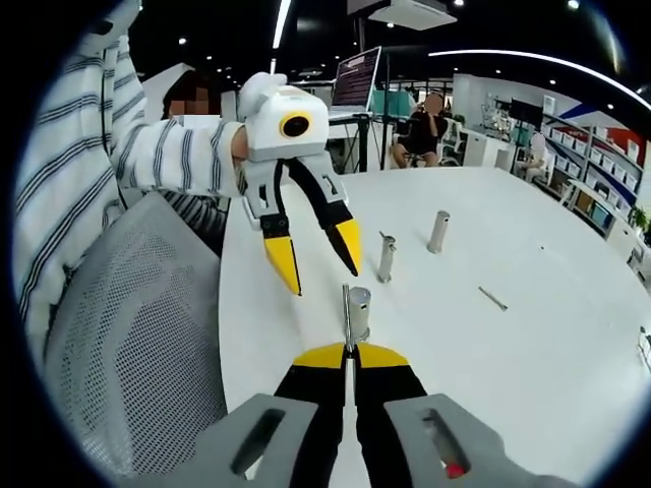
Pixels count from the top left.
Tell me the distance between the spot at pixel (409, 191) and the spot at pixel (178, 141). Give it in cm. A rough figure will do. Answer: 49
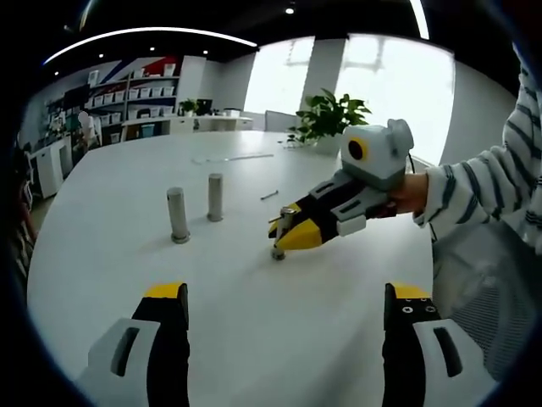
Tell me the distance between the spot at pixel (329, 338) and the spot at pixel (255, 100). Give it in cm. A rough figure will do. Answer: 451
